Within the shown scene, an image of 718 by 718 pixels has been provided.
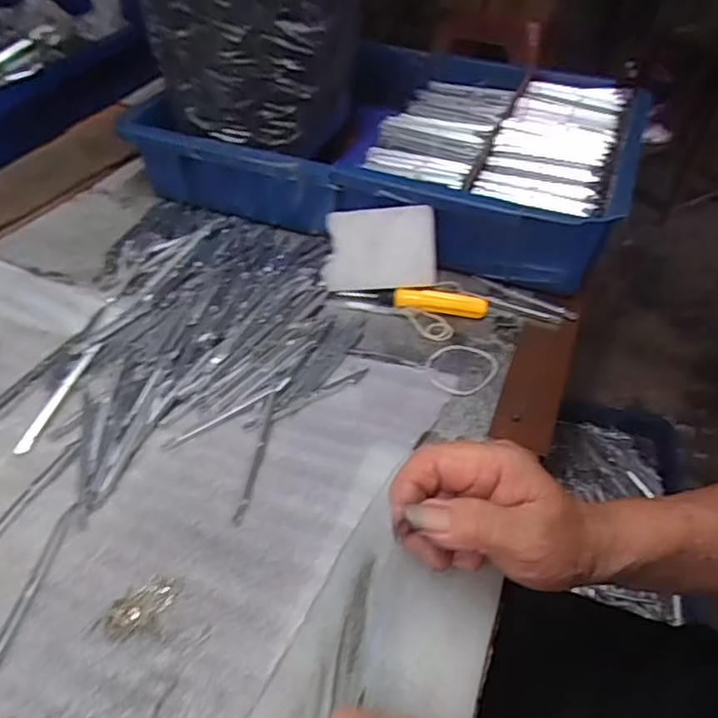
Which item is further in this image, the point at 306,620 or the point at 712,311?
the point at 712,311

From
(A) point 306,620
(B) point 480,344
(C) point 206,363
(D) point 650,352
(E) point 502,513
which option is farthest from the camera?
(D) point 650,352

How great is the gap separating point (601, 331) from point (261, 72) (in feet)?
3.42

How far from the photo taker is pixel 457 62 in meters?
0.57

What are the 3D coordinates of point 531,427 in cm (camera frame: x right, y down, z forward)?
(11.0, 4.4, 38.6)

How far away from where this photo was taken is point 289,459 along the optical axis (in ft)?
1.20

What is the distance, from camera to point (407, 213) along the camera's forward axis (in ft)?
1.48

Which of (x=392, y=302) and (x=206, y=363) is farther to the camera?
(x=392, y=302)

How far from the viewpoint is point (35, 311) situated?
452 mm

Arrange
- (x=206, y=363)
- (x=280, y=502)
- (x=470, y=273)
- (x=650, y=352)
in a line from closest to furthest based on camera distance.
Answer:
(x=280, y=502) < (x=206, y=363) < (x=470, y=273) < (x=650, y=352)

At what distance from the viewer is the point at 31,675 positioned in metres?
0.28

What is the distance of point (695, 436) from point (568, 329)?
0.84m

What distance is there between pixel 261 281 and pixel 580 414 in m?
0.84

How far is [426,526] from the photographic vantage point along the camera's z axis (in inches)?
10.29

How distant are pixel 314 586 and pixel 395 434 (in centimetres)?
10.4

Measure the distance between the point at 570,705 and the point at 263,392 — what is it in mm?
264

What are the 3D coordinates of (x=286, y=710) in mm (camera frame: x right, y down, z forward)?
(-32, 154, 266)

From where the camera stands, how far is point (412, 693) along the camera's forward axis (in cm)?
27.2

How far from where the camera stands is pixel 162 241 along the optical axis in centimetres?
49.8

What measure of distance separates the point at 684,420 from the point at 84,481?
111.1 centimetres

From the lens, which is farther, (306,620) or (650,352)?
(650,352)

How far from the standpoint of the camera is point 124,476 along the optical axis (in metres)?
0.35

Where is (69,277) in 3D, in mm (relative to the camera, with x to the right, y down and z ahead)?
(-230, -65, 482)
